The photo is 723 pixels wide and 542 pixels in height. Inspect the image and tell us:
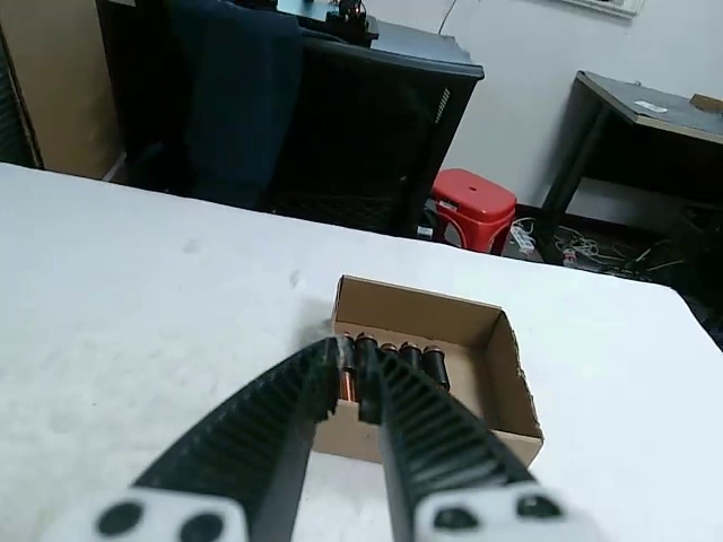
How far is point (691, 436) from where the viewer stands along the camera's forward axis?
45.6cm

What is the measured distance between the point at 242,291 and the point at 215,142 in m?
0.248

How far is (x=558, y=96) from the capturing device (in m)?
2.042

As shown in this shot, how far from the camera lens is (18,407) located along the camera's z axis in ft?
1.091

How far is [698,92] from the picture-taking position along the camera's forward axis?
6.740ft

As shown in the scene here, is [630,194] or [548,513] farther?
[630,194]

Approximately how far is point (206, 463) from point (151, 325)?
1.185ft

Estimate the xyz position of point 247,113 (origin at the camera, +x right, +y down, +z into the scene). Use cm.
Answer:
(-14.9, -18.8, 60.8)

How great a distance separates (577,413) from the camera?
44.6 cm

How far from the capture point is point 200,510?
7.5cm

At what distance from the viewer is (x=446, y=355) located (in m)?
0.459

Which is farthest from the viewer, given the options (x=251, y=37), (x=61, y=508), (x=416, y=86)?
(x=416, y=86)

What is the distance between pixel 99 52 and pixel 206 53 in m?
1.125

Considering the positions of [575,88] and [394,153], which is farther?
[575,88]

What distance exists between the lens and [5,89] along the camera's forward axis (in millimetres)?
1071

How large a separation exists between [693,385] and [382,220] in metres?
0.515

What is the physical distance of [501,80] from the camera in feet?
6.549

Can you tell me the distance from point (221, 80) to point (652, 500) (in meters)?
0.593

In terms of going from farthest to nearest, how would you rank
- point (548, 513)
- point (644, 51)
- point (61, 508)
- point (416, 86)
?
point (644, 51) > point (416, 86) > point (61, 508) > point (548, 513)

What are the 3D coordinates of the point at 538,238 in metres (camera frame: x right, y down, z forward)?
(0.723, -0.142, 2.232)

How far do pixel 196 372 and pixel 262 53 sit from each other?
1.232ft

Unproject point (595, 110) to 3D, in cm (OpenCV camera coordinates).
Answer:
(90.1, -65.2, 206.9)

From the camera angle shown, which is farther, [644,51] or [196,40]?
[644,51]
